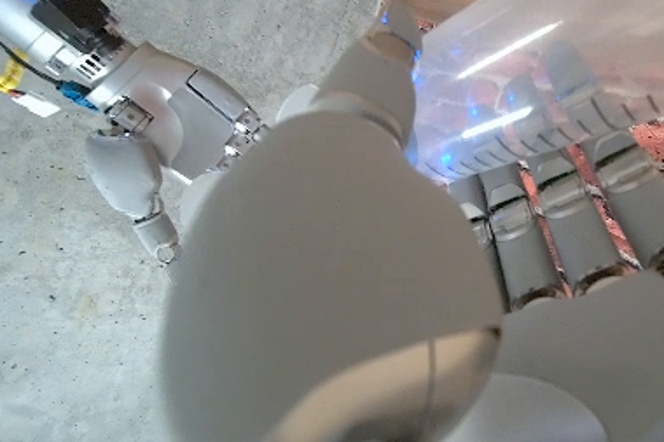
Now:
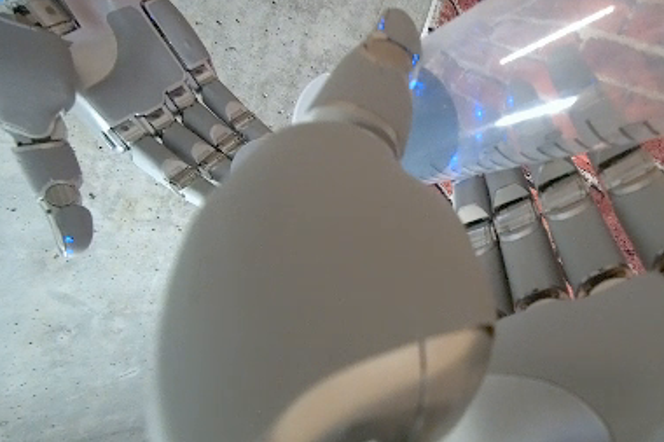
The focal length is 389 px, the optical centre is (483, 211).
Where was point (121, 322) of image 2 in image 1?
[84, 426]
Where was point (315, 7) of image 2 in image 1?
[263, 93]
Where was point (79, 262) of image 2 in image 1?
[38, 369]
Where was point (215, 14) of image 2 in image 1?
hidden
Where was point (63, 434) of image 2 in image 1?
out of view
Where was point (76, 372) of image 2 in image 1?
out of view
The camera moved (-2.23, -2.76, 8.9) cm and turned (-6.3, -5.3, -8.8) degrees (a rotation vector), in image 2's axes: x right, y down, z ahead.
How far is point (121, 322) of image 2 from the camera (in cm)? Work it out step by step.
Same point in image 1: (84, 426)
Lens distortion: small, but non-square pixels can throw off triangulation
Depth by eye ≈ 85.3 cm
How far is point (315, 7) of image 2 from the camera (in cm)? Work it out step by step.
Same point in image 1: (263, 93)
Lens distortion: small, but non-square pixels can throw off triangulation
Depth by eye ≈ 77.3 cm
